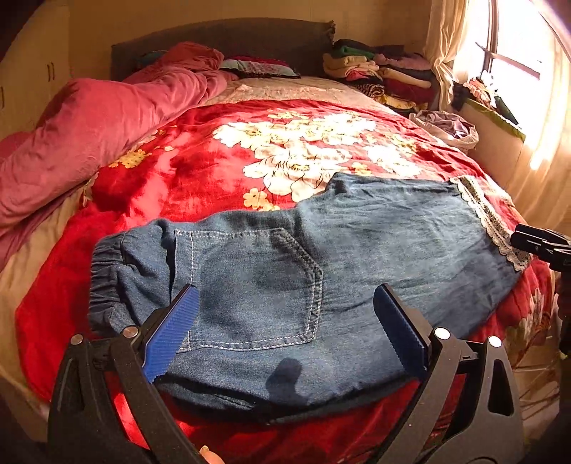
I want to know how far the red floral blanket at 214,171 is from the camera. [millimetres]
around 273mm

Ranking the surface at 218,73 and the surface at 367,341 by distance from the camera, which comes out farther?
the surface at 218,73

The surface at 203,252 and the elastic waist at 107,271: which is further from the camera?
the surface at 203,252

From where this photo was taken, how far away is the surface at 300,279? [millimetres]
around 166mm

How much distance separates the camera from the surface at 258,269? [millimetres]
around 168mm

What is the distance between the camera and the surface at 431,242? [millimetres]
around 203mm

Camera distance of the surface at 449,233? [millimetres]
around 215mm

